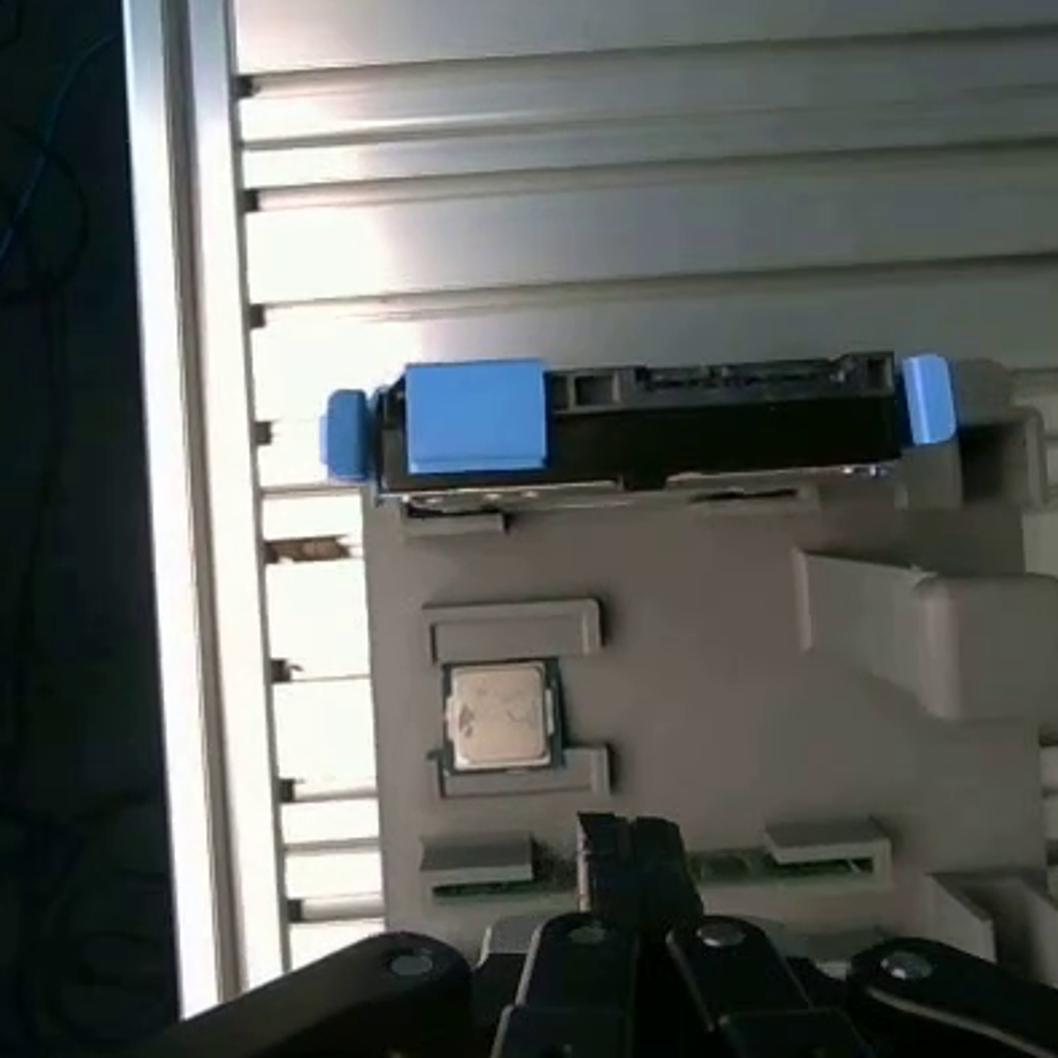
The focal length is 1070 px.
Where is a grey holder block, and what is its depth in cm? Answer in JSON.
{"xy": [976, 645], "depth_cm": 21.2}
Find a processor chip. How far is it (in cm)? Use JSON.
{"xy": [500, 712], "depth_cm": 33.9}
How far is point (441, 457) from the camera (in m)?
0.20
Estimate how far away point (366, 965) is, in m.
0.10
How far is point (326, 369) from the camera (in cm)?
36.0
